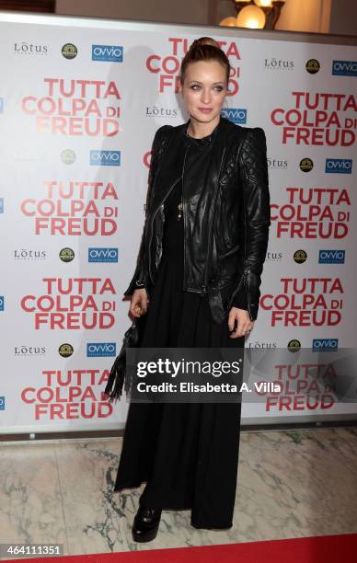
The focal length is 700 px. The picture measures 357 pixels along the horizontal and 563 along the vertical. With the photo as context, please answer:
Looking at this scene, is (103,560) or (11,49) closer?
(103,560)

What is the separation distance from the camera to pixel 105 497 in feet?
8.71

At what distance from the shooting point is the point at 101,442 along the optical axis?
315cm

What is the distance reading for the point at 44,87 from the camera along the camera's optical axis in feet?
9.39

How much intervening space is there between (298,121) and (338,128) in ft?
0.63

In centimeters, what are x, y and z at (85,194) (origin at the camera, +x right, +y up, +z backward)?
(-40, 37, -297)

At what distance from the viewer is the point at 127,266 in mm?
3053

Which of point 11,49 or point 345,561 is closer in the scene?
point 345,561

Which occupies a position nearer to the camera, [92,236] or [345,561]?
[345,561]

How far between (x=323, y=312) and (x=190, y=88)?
1.44m

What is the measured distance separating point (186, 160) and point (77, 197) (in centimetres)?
83

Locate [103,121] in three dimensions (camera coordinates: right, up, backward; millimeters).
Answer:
(-315, 672, -2932)

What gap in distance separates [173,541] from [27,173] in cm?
157

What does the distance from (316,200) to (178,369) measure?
1.18 metres

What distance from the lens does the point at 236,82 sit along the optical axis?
9.87 ft

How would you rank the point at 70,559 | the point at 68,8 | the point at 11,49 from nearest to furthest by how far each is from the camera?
the point at 70,559 < the point at 11,49 < the point at 68,8

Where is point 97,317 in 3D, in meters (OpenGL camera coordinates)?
(-0.36, -0.16, -3.07)

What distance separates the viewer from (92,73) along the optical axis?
9.46ft

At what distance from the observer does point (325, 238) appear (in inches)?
127

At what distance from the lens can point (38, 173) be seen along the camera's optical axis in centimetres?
292

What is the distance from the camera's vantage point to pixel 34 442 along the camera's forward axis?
10.2 feet

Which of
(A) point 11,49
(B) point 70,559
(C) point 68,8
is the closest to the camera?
(B) point 70,559

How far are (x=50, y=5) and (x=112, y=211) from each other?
190 inches
